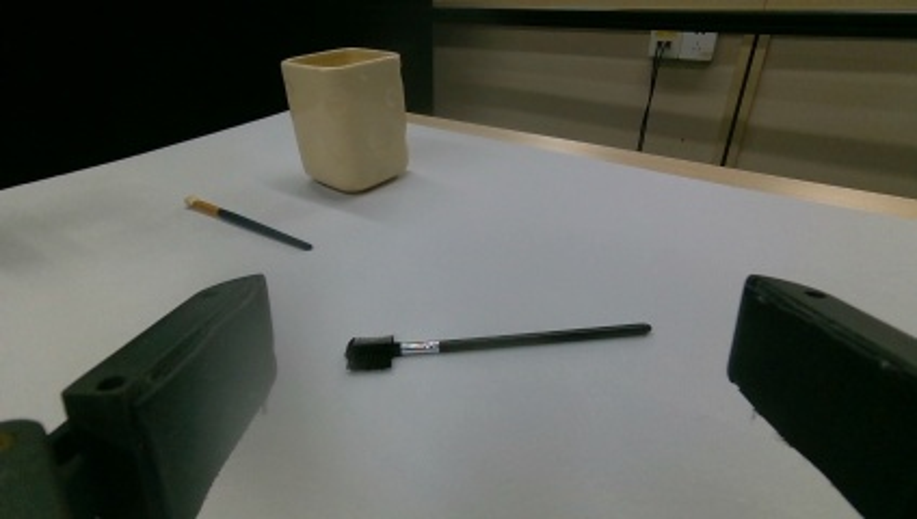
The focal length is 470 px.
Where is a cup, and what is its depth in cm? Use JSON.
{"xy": [347, 117], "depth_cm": 38.4}
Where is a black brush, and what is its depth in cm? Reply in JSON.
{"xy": [498, 344], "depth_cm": 24.8}
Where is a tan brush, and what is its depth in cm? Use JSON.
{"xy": [247, 223], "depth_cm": 37.8}
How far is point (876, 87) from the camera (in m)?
1.116
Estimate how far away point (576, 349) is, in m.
0.244
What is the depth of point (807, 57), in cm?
116.0
